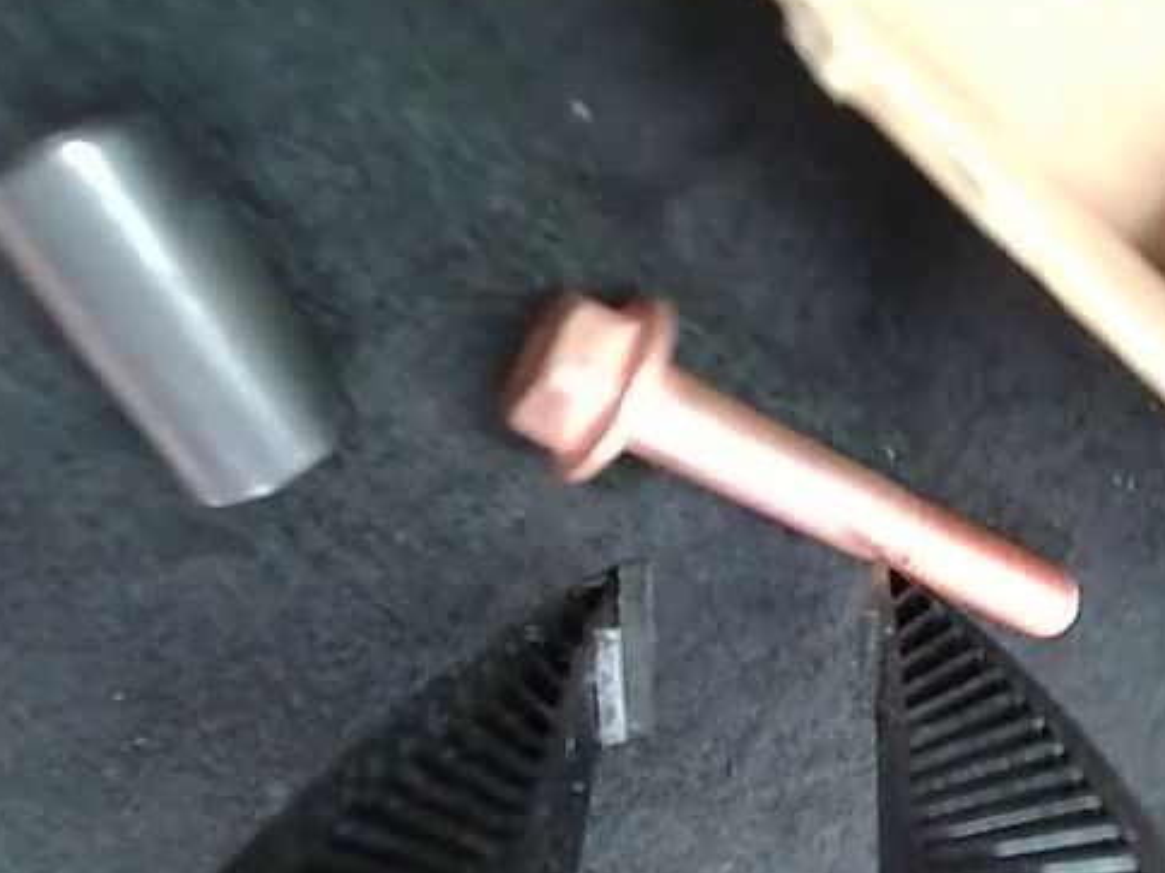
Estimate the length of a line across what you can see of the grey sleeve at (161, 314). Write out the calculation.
Actual size ~ 1.9 cm
Edge pixels: (89, 370), (249, 249)
Size in pixels = sqrt((249 - 89)**2 + (370 - 249)**2) = 201 px
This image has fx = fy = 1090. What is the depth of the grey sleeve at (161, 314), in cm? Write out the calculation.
Distance from the camera = focal length * actual size / size in pixels = 1090 * 1.9 / 201 = 10.3 cm
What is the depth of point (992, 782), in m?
0.095
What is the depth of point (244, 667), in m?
0.137
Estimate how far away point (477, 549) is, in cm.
13.1
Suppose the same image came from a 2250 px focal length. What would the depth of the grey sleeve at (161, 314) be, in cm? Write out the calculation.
Distance from the camera = focal length * actual size / size in pixels = 2250 * 1.9 / 201 = 21.3 cm
